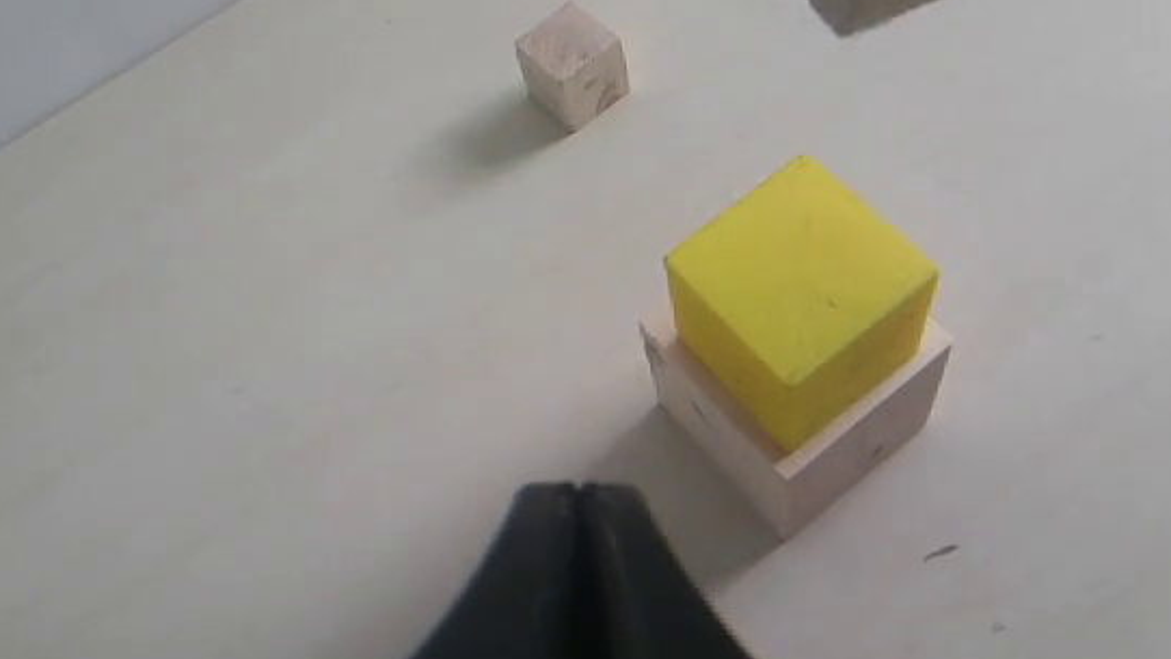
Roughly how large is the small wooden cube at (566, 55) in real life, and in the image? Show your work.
Real size ≈ 5.3 cm
Endpoints: (543, 24), (606, 109)
Size in pixels = √((606 - 543)² + (109 - 24)²) = 106 px
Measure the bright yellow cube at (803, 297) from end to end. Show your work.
Real size ≈ 7.9 cm
Endpoints: (726, 213), (881, 382)
Size in pixels = √((881 - 726)² + (382 - 213)²) = 229 px
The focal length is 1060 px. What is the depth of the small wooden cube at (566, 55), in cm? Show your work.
Depth = focal length × real size / size in pixels = 1060 × 5.3 / 106 = 53.0 cm
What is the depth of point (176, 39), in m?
0.627
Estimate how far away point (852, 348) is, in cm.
32.2
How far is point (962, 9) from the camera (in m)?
0.544
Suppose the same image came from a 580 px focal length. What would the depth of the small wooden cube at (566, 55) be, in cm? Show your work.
Depth = focal length × real size / size in pixels = 580 × 5.3 / 106 = 29.0 cm
